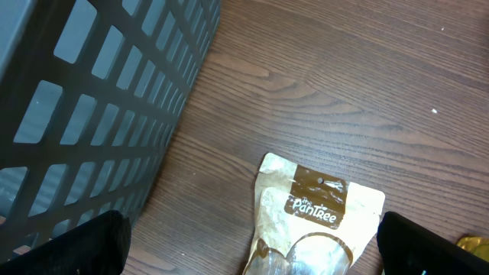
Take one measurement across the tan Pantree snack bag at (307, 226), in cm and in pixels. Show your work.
True size ≈ 14.3 cm
Edge pixels: (254, 213), (368, 241)
Size in pixels = √((368 − 254)² + (241 − 213)²) = 117 px
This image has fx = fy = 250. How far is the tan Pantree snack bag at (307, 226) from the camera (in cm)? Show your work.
Depth = focal length × true size ÷ size in pixels = 250 × 14.3 ÷ 117 = 30.6 cm
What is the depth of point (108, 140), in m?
0.169
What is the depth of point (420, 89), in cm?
32.1
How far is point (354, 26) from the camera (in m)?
0.332
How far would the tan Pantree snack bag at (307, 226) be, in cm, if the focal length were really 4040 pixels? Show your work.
Depth = focal length × true size ÷ size in pixels = 4040 × 14.3 ÷ 117 = 493.8 cm
